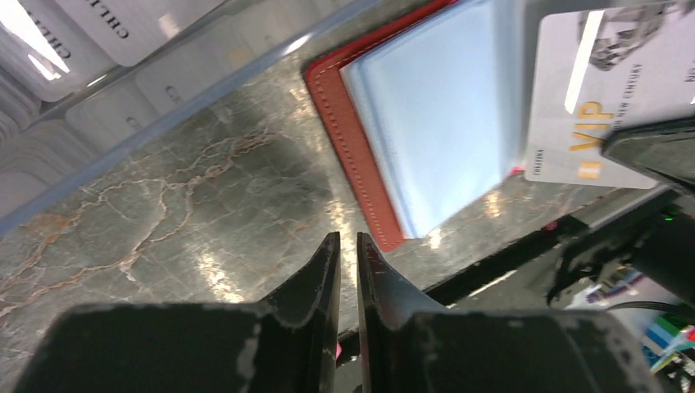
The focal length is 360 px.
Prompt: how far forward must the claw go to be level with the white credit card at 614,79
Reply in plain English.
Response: Estimated 3.2 cm.

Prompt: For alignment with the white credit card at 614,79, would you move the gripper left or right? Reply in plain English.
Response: Right!

